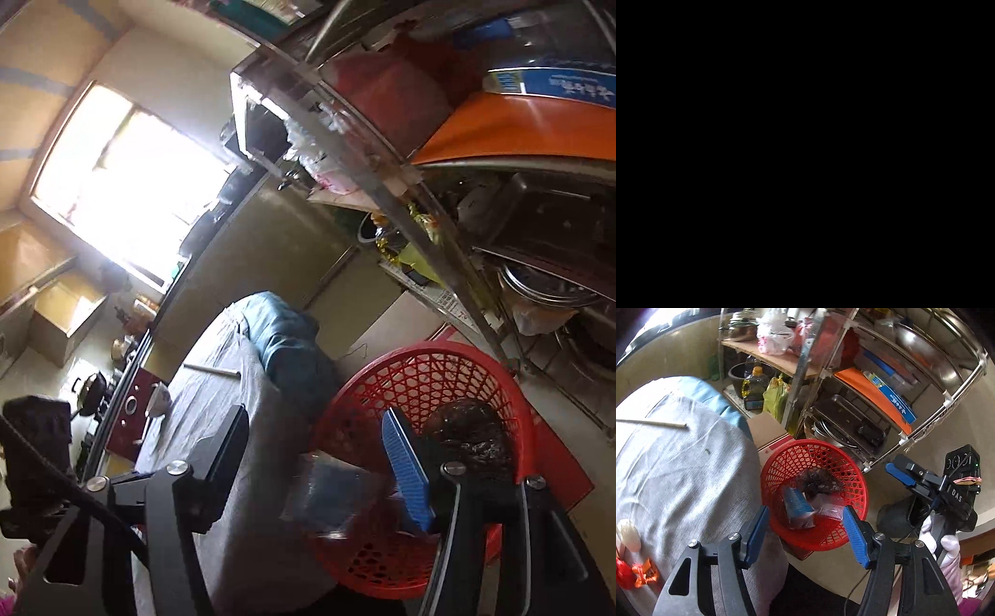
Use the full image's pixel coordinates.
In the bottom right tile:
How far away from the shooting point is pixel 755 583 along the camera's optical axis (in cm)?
14.1

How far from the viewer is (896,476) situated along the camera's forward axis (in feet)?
0.661

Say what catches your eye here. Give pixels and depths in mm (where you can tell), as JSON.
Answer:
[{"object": "dark crumpled bag", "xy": [817, 481], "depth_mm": 376}, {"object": "clear plastic tray", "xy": [829, 511]}, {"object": "white wad", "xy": [629, 536]}, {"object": "red mesh basket", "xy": [855, 478]}, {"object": "round table", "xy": [682, 459], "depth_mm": 178}, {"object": "blue printed box", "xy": [797, 505], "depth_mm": 328}]

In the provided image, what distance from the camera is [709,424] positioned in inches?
8.01

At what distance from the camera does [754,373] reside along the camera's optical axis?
550 millimetres

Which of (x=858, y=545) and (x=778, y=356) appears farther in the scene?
(x=778, y=356)

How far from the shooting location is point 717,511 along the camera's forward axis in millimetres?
165

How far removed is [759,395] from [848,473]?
0.628 metres

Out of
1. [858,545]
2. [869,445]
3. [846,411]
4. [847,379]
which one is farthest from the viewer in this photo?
[846,411]

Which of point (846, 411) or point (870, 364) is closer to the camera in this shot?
point (870, 364)

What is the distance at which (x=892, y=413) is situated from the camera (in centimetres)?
35.0

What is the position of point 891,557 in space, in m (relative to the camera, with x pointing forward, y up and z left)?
(0.052, -0.042, -0.042)

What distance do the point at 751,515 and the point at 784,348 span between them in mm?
546

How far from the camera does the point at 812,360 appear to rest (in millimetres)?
387

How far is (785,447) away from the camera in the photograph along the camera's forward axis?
302 mm

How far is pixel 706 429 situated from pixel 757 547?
223mm

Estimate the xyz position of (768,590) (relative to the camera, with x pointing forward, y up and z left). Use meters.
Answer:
(0.151, -0.170, 0.052)

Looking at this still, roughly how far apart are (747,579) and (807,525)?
20.3 centimetres
